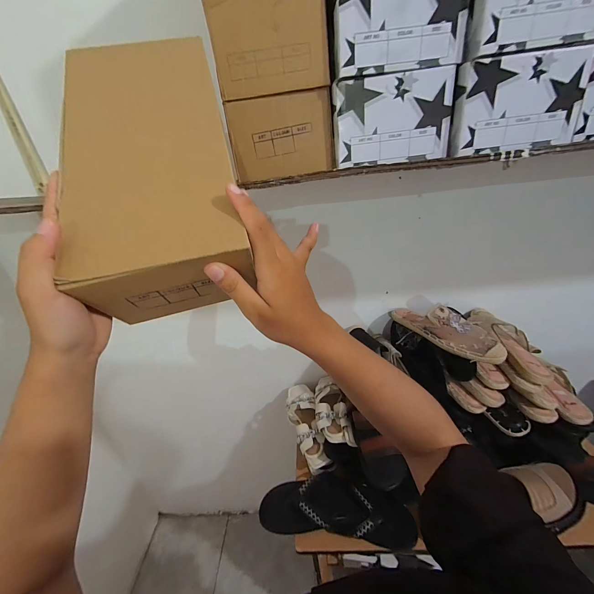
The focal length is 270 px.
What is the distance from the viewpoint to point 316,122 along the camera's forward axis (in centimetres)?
36.1

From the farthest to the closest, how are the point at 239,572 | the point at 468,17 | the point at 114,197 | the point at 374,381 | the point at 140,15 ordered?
the point at 239,572 > the point at 140,15 > the point at 468,17 > the point at 374,381 > the point at 114,197

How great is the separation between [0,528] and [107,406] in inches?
44.99

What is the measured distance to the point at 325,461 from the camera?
70.3 centimetres

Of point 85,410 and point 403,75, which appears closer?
point 85,410

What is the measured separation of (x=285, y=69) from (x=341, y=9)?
7.9 centimetres

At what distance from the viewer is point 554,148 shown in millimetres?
328

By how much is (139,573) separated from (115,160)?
1.592 m

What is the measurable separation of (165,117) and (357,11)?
0.239 metres

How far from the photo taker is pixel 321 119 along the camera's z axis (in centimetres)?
36.0

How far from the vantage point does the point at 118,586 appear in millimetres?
1059

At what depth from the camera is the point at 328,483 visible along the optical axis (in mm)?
660

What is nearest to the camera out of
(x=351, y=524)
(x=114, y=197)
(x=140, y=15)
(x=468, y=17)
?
(x=114, y=197)

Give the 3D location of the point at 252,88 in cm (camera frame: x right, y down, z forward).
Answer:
(-5.6, -26.0, 34.0)

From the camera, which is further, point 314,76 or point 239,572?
point 239,572

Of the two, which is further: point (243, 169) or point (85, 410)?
point (243, 169)

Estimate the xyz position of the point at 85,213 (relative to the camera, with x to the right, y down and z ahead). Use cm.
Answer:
(-16.4, -6.5, 21.2)

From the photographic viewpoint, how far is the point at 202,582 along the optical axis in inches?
42.93

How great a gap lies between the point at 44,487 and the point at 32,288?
6.49 inches

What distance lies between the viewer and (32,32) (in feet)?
1.865

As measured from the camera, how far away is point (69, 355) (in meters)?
0.209

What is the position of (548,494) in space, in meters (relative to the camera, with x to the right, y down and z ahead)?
(0.503, 0.395, 0.546)

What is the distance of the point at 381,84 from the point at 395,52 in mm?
32
